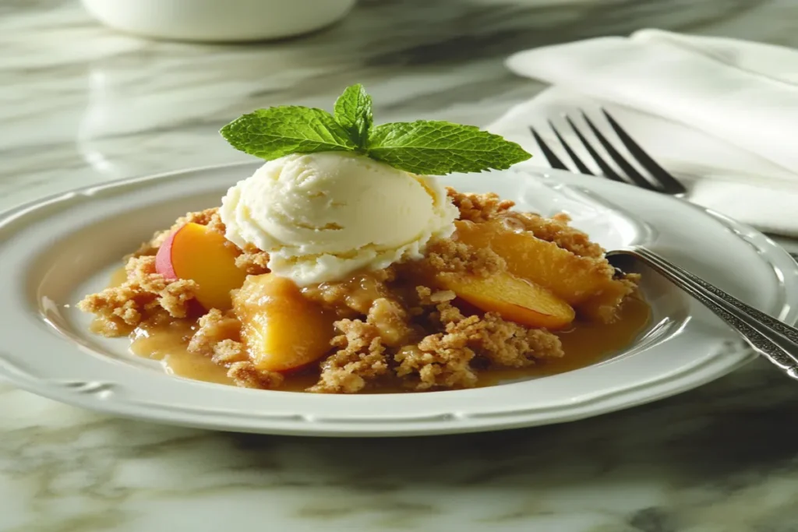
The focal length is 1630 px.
How long does the dessert on plate at (x=366, y=269) measure from end to end in centimetres?
14.2
How long would the scoop of vanilla ice cream at (x=334, y=213) be if I held it up to a ruler in centimetres?
6.1
So how long's the mint sprig at (x=371, y=139) in centimetres?
7.9
